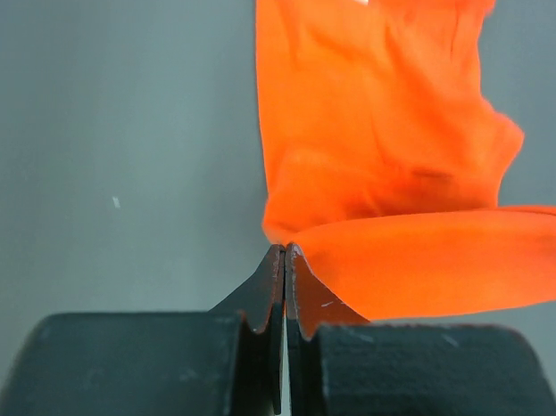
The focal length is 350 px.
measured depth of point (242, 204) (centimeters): 29
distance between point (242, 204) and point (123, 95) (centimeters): 13
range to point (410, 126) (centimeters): 29
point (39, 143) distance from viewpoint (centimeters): 27
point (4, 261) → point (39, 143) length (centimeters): 9
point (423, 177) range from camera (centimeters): 29
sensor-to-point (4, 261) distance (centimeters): 26
